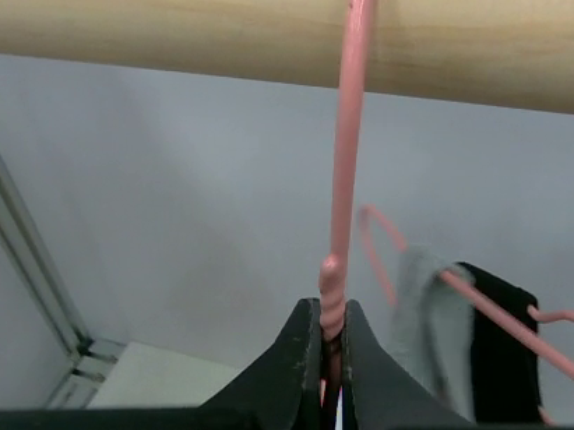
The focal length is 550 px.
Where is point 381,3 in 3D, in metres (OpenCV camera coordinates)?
(0.016, -0.035, 0.091)

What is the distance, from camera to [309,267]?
0.522 metres

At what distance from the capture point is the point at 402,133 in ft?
1.293

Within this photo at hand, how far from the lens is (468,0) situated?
8.6cm

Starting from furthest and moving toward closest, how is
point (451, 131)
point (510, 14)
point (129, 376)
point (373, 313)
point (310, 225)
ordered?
point (129, 376) → point (373, 313) → point (310, 225) → point (451, 131) → point (510, 14)

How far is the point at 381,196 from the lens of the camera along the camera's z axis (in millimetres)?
437

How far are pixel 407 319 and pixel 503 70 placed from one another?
16.1 cm

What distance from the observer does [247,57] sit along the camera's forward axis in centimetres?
10.2

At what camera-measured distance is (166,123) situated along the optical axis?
0.468 m

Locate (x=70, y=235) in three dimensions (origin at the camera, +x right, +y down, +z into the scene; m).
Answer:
(-0.239, 0.023, 0.621)

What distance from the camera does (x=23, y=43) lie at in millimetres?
114

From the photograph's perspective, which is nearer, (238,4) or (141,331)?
(238,4)

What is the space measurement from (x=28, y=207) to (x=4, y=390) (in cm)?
23.6

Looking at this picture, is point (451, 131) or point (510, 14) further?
point (451, 131)

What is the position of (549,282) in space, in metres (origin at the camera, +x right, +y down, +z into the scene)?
(0.217, 0.056, 0.432)

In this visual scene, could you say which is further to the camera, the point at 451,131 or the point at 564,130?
the point at 451,131

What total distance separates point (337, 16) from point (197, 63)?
3.0 cm

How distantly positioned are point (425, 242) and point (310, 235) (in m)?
0.103

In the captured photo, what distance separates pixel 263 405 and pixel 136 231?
1.712ft

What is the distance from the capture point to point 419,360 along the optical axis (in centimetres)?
23.1

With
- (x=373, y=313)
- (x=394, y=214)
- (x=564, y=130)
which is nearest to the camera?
(x=564, y=130)

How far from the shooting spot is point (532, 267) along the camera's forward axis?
429mm

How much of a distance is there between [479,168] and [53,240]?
481 millimetres
